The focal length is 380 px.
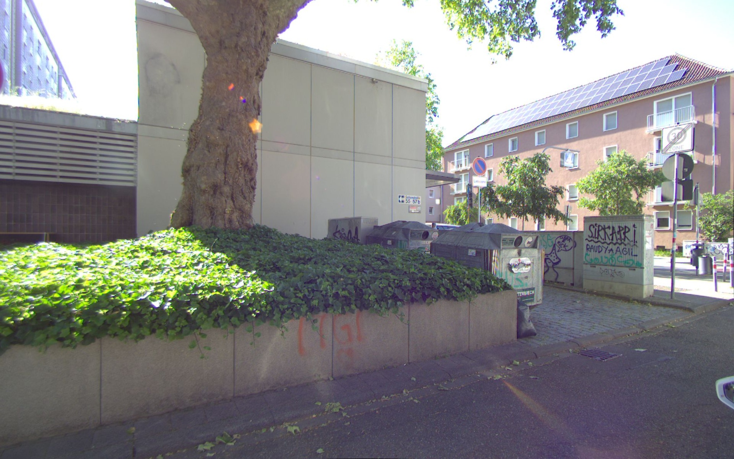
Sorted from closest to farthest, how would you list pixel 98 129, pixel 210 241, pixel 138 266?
pixel 138 266, pixel 210 241, pixel 98 129

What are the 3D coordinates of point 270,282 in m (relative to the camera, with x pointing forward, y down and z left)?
(3.93, 0.50, 1.04)

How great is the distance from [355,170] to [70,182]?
328 inches

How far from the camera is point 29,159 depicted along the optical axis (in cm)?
1001

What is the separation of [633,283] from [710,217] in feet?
69.9

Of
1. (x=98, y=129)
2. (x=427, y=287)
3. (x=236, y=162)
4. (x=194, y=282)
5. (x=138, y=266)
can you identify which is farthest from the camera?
(x=98, y=129)

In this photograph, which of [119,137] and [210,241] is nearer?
[210,241]

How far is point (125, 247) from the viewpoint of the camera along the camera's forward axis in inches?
197

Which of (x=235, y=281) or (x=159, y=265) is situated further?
(x=159, y=265)

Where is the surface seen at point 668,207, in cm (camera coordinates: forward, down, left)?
(2878, -179, -2286)

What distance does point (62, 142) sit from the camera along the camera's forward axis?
10.4 metres

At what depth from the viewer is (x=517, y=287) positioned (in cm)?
635

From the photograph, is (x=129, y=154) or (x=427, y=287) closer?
(x=427, y=287)

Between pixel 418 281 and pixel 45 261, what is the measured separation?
159 inches

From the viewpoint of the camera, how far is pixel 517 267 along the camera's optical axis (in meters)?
6.37

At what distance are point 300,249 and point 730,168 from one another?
33.9 m

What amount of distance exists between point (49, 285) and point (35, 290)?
151mm

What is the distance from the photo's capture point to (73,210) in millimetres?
10204

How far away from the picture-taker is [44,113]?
9.14 m

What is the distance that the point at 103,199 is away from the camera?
1052 centimetres

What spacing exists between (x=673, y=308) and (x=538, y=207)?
1020cm

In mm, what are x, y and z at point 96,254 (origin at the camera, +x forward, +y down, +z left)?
(4164, 239, 3022)

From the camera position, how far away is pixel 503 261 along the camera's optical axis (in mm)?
6187
